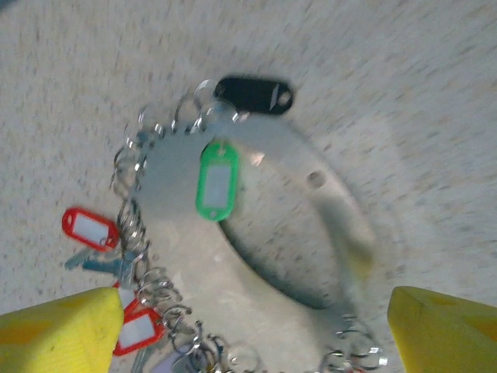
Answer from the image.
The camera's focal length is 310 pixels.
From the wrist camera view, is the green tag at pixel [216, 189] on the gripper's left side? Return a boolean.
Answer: True
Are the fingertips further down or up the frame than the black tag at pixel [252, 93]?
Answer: Down.
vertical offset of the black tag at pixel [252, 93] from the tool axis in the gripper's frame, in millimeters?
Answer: 43 millimeters up.
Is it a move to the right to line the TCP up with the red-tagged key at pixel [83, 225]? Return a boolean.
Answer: False
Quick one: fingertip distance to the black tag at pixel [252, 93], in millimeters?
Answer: 129 millimeters.
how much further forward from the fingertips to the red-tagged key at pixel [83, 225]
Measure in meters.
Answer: 0.111 meters.
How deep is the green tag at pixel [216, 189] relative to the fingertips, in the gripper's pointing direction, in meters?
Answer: 0.093 meters.
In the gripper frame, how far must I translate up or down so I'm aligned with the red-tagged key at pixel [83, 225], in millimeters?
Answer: 45 millimeters down.
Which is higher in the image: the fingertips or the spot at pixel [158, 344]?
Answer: The fingertips.
